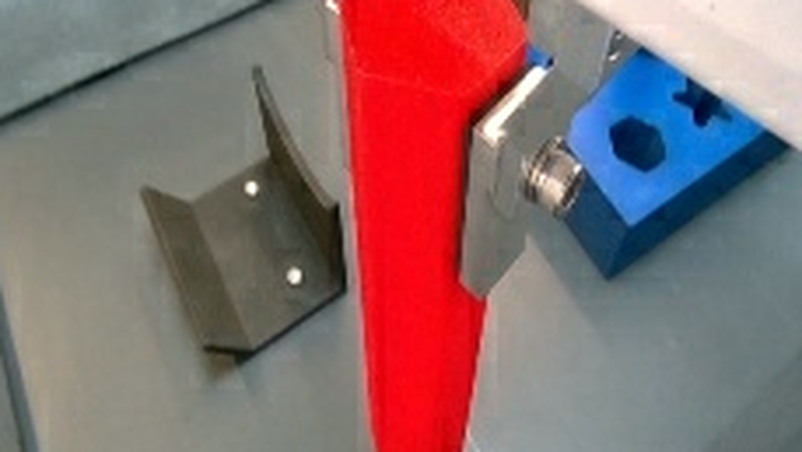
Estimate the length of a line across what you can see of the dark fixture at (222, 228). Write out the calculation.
True span ≈ 11.1 cm
Edges: (164, 261), (314, 177)
Apparent span = sqrt((314 - 164)^2 + (261 - 177)^2) = 172 px
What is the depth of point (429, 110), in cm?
10.8
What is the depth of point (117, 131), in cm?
47.2
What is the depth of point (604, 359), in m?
0.386
